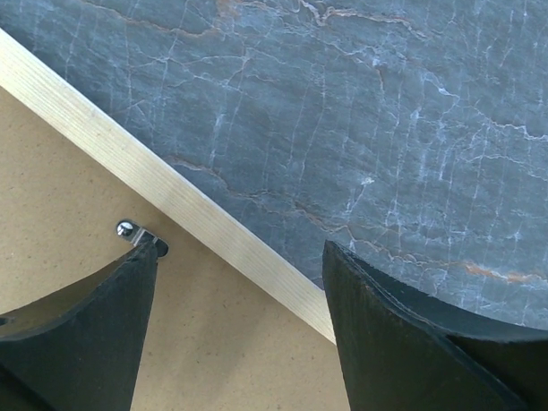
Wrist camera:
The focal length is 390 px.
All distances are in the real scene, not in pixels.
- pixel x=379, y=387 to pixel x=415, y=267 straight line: 13 cm
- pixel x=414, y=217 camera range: 21 cm
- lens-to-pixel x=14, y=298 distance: 14 cm
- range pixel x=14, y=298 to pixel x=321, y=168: 14 cm
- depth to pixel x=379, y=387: 9 cm
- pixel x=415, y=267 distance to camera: 21 cm
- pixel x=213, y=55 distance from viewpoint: 17 cm
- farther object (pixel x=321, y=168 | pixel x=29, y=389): pixel x=321, y=168
